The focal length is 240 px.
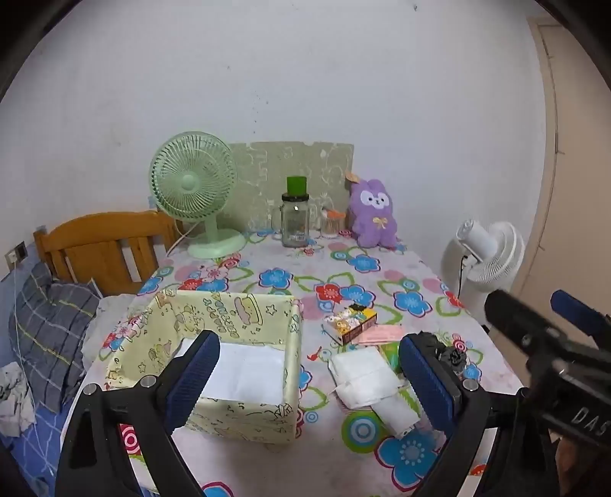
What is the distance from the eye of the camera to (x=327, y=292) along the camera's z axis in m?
0.457

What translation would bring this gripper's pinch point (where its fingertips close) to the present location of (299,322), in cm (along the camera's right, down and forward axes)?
(-0.9, 2.6, 12.5)

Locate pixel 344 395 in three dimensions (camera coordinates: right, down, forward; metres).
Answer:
(0.042, 0.147, 0.240)

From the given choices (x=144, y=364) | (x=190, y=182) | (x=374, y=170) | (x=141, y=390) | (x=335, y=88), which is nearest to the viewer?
(x=141, y=390)

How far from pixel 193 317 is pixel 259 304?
0.102 meters

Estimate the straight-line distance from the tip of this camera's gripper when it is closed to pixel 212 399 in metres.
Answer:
0.108

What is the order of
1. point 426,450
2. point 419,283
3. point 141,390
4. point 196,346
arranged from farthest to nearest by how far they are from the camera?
1. point 419,283
2. point 426,450
3. point 196,346
4. point 141,390

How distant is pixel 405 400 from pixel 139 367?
12.94 inches

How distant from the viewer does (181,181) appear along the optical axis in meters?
0.426

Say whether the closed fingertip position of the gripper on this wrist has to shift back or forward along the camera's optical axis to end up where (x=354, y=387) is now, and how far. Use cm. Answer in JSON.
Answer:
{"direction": "forward", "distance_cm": 11.4}

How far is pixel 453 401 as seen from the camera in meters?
0.061

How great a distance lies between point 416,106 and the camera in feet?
1.896

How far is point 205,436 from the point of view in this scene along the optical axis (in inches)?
7.87

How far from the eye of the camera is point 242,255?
0.588 meters

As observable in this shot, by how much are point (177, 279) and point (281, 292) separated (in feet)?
0.828

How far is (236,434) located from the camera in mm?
187

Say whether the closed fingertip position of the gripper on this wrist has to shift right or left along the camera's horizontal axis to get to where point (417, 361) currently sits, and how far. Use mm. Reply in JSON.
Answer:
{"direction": "right", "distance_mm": 50}

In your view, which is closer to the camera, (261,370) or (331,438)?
(331,438)

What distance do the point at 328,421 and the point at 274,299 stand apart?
16.3 centimetres

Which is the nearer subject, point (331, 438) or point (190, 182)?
point (331, 438)

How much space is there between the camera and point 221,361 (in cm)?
29.2

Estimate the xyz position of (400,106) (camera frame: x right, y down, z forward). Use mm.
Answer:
(294, -513, 581)

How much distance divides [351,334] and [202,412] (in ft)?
0.760

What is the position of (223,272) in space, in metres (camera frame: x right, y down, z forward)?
(-0.195, 0.012, 0.517)

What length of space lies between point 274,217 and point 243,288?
33.7cm

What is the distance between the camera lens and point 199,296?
281mm

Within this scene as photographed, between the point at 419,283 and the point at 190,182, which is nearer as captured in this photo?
the point at 190,182
